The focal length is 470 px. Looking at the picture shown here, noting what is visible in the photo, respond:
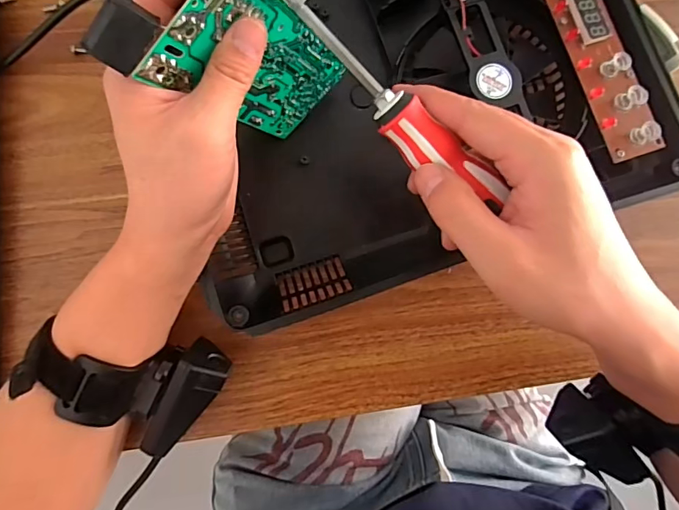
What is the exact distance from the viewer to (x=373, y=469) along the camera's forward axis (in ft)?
1.46

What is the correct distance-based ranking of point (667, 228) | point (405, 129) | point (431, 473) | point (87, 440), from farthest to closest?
point (431, 473)
point (667, 228)
point (87, 440)
point (405, 129)

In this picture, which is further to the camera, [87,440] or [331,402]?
[331,402]

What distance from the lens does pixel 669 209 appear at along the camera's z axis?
0.37 metres

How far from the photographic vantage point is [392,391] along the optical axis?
0.35 metres

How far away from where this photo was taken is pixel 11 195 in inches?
13.25

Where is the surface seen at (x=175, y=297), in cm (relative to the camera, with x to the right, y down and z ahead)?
(-9.3, 2.3, 27.1)

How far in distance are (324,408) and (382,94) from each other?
222 mm

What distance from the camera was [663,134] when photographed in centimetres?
32.6

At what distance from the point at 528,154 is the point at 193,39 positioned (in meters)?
0.16

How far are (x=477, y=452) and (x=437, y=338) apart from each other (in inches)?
6.30

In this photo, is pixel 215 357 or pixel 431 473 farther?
pixel 431 473

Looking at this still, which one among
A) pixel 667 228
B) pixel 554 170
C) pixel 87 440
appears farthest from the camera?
pixel 667 228

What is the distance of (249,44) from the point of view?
0.715 feet

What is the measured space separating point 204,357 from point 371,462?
0.710ft

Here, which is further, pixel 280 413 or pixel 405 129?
pixel 280 413

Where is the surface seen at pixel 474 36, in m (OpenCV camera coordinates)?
(0.098, -0.159, 0.331)

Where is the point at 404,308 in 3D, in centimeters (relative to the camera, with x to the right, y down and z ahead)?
(4.7, 3.7, 35.4)

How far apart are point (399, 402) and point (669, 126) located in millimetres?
271

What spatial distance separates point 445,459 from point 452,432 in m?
0.03

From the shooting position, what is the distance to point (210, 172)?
221 mm

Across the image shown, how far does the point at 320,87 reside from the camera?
1.031 ft

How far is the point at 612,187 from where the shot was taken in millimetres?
346
